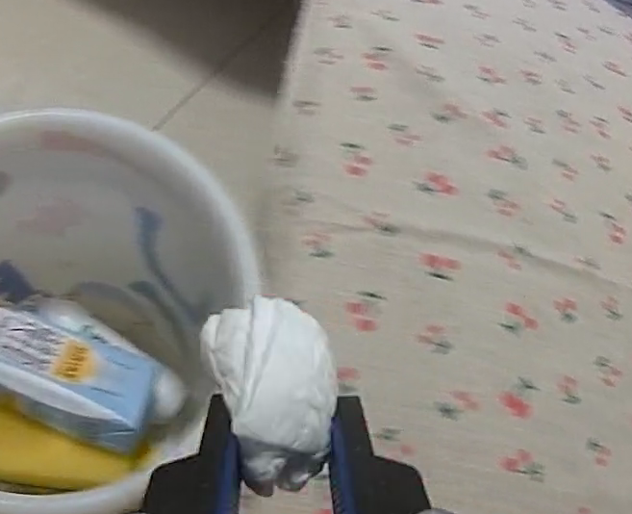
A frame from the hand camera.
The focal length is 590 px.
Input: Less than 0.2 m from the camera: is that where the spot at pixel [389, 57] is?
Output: No.
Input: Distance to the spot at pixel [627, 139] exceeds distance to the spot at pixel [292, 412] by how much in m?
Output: Around 0.241 m, I think.
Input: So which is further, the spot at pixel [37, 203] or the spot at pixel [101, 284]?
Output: The spot at pixel [101, 284] lies farther out.
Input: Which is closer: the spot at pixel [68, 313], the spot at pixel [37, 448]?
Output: It's the spot at pixel [37, 448].
